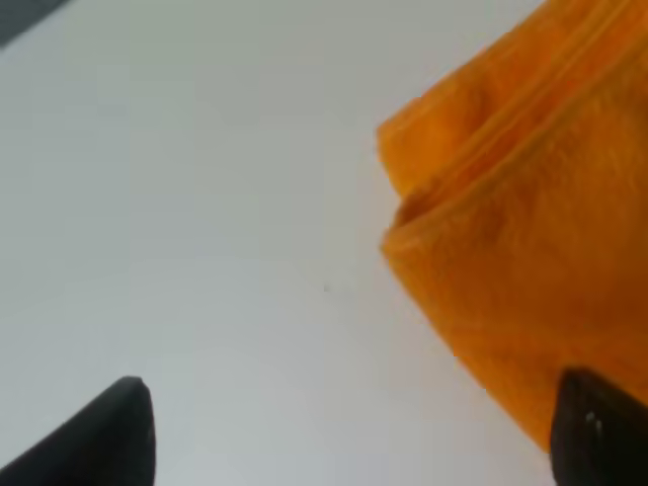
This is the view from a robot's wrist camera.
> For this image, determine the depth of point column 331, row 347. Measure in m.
0.230 meters, roughly.
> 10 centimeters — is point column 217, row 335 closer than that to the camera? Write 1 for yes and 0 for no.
0
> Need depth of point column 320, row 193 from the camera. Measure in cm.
I'd estimate 23.9 centimeters.
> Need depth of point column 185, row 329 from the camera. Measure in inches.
The camera is 9.8 inches from point column 185, row 329.
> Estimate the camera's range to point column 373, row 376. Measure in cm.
About 22.4 centimeters from the camera.
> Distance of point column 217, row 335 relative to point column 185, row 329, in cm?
They're about 1.4 centimeters apart.
